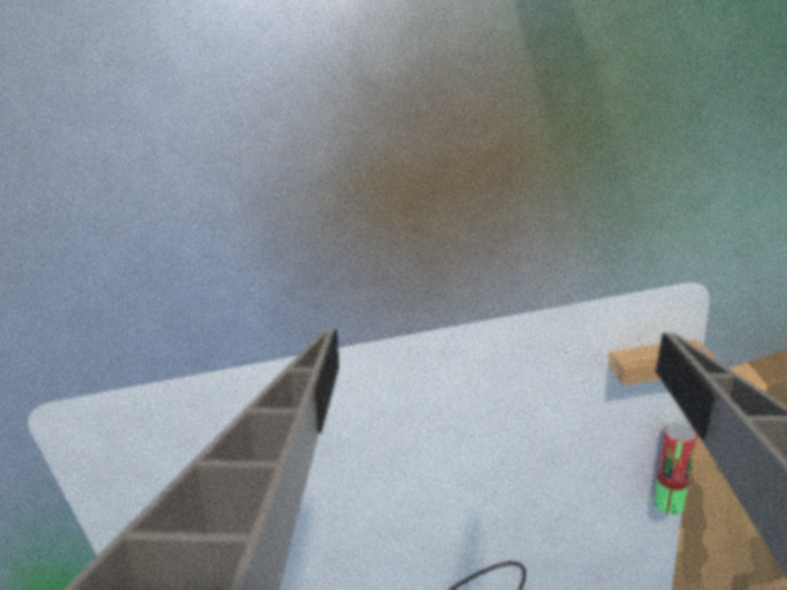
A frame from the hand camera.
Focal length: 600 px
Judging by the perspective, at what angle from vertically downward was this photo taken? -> 28°
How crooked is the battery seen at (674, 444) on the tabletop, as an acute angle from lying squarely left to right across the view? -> 85°
